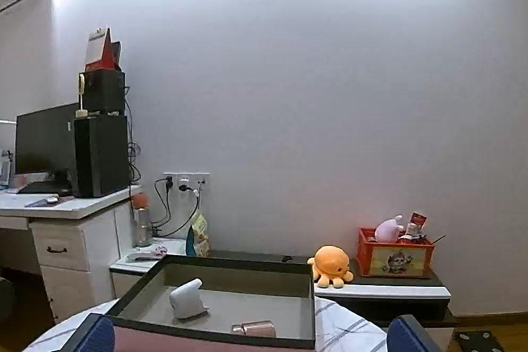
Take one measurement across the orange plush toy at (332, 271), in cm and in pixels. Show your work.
True span: about 17.5 cm
Opposite edges: (322, 246), (338, 287)
Span in pixels = sqrt((338 - 322)^2 + (287 - 246)^2) = 44 px
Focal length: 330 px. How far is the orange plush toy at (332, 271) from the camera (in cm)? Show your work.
Depth = focal length * true span / span in pixels = 330 * 17.5 / 44 = 131.2 cm
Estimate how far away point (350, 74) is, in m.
1.308
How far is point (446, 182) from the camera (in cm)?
134.9
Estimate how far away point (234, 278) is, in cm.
58.2
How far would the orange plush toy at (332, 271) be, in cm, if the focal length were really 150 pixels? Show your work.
Depth = focal length * true span / span in pixels = 150 * 17.5 / 44 = 59.7 cm
